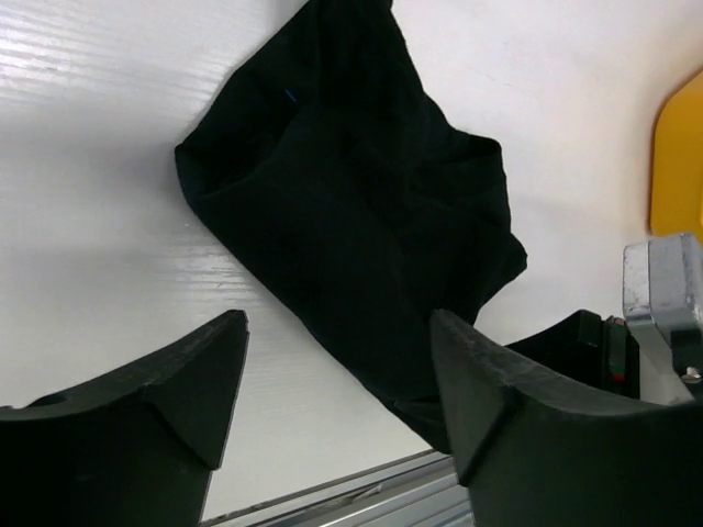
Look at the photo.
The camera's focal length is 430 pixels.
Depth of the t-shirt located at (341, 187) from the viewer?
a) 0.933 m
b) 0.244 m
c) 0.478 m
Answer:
b
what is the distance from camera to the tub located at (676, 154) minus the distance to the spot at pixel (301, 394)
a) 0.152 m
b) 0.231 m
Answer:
a
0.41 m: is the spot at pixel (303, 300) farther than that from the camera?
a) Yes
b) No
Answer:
b
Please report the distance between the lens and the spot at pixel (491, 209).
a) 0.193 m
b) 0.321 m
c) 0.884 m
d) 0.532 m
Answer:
b
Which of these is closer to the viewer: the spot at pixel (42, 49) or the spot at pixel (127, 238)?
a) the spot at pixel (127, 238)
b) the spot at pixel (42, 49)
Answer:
b
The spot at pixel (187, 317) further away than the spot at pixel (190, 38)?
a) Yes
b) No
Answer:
a
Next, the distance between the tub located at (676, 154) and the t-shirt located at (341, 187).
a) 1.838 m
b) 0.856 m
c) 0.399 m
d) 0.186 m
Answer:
c
